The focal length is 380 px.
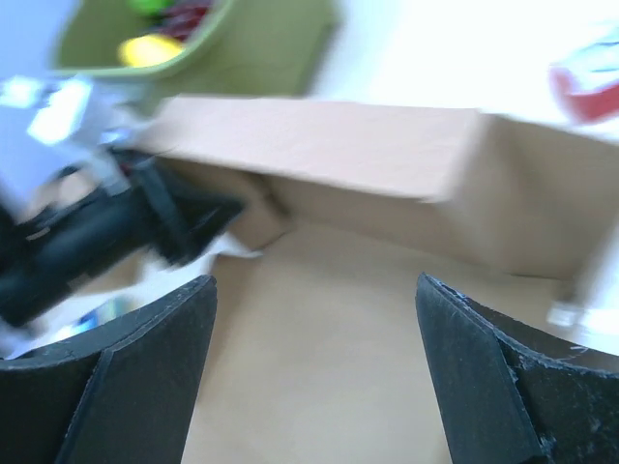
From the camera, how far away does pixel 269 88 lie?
0.426m

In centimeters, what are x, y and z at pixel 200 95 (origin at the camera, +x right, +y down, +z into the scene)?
(-12.7, -15.5, 41.2)

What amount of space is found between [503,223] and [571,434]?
0.522 feet

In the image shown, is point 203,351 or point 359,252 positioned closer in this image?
point 203,351

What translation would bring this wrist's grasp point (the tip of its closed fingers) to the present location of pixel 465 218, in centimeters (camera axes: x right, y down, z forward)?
(7.0, -2.7, 2.7)

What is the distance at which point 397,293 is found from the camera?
0.349 metres

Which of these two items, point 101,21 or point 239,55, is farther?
point 101,21

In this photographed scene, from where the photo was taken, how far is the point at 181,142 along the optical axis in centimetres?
26.4

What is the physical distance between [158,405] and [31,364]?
41mm

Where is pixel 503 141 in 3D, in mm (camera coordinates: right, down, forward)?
(84, -44, 171)

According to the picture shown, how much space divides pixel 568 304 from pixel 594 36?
0.805ft

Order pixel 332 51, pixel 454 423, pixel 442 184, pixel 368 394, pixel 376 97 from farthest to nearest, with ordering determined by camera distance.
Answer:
pixel 332 51
pixel 376 97
pixel 368 394
pixel 442 184
pixel 454 423

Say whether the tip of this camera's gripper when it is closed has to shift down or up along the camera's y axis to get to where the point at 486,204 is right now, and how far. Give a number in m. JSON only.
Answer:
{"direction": "up", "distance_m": 0.034}

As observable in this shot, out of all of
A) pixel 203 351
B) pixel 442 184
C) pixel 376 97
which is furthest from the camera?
pixel 376 97

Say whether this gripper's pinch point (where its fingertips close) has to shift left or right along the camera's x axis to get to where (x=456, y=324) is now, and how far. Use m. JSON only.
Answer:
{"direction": "right", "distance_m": 0.040}

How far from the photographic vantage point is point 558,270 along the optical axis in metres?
0.277

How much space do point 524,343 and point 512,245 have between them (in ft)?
0.564

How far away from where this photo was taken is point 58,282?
26.9cm

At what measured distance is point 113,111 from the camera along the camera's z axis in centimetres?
26.5

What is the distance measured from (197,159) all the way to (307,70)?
0.272m

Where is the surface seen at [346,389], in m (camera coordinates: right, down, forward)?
(0.027, 0.137, 0.343)

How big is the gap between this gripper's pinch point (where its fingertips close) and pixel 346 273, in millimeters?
235

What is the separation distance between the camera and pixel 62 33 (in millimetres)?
545

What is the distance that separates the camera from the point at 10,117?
0.640 m

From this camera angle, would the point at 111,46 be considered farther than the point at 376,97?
Yes

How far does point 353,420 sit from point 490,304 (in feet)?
0.506

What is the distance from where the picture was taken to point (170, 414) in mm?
105
